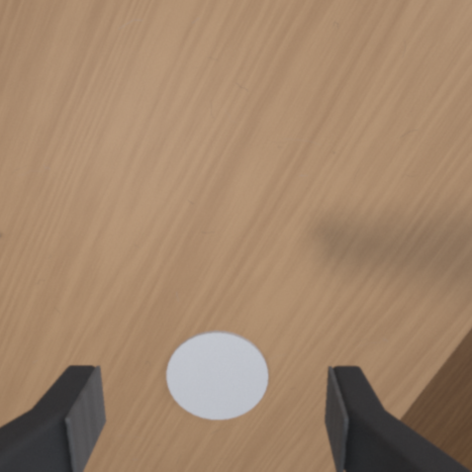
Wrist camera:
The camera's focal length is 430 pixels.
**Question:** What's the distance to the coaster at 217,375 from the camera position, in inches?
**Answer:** About 15.6 inches

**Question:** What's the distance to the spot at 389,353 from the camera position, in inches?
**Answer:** About 15.6 inches

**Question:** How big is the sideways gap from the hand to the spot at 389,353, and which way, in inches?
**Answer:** Right 5.4 inches

